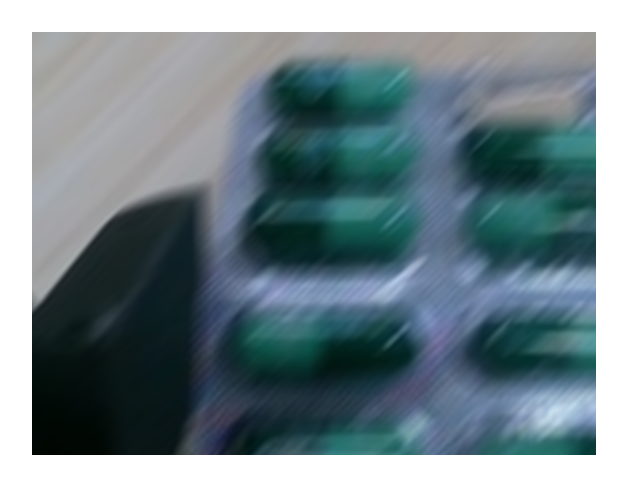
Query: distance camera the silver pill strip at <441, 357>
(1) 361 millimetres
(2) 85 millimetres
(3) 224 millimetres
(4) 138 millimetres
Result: 2
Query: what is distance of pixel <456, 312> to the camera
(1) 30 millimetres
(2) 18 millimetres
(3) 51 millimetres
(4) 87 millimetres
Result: 4
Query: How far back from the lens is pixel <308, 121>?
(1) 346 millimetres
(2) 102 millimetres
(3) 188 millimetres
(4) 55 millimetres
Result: 2
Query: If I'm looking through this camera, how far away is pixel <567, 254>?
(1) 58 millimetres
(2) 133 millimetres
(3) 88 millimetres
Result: 3
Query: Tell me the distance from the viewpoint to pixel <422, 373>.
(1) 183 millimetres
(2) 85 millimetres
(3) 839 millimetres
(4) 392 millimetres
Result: 2
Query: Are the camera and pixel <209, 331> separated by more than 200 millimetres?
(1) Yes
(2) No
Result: 2
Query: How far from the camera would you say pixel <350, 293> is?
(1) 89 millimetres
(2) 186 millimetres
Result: 1
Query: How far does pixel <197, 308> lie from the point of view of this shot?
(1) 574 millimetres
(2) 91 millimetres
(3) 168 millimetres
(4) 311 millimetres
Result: 2
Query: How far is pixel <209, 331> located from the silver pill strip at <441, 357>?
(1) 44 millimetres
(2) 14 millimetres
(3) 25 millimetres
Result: 3
